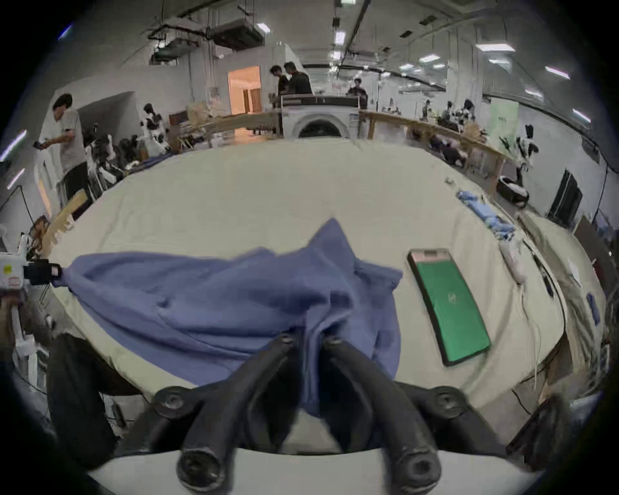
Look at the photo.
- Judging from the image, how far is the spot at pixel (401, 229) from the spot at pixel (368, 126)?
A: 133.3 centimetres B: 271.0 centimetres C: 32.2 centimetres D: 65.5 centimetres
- A
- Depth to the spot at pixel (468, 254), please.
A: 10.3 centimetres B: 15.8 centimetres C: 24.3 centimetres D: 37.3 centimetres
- C
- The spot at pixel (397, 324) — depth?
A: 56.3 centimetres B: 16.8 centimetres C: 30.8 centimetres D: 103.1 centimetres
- B
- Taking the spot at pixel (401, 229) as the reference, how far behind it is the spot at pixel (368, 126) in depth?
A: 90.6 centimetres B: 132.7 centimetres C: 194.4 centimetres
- A
